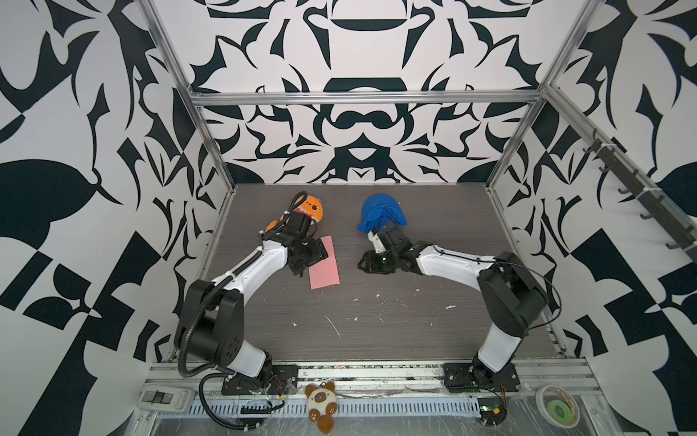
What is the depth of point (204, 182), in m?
1.08
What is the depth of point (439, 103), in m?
1.00
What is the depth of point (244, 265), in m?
0.53
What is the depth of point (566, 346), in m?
0.86
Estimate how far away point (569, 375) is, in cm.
77.2
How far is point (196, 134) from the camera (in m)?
1.03
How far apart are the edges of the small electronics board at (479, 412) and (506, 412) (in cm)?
6.6
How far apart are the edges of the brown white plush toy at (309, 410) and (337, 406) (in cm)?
6.9
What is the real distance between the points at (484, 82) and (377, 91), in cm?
36.7
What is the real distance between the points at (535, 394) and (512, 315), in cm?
45.7
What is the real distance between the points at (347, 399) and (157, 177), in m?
0.83
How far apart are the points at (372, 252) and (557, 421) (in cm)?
61.4
